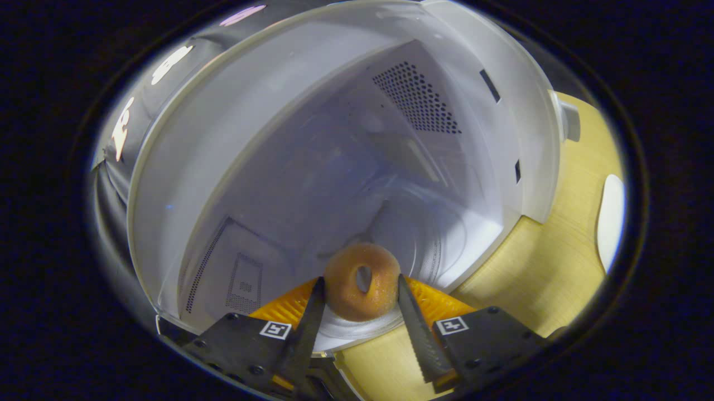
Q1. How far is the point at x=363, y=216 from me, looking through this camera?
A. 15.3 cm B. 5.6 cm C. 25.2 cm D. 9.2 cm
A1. C. 25.2 cm

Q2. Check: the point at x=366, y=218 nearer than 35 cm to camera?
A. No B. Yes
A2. B. Yes

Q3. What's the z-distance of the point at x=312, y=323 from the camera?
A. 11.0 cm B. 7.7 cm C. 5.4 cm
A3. B. 7.7 cm

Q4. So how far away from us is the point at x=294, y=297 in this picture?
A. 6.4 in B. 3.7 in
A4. B. 3.7 in

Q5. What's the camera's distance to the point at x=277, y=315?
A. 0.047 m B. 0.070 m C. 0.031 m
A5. B. 0.070 m

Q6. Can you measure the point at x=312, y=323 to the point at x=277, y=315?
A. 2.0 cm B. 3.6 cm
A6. A. 2.0 cm

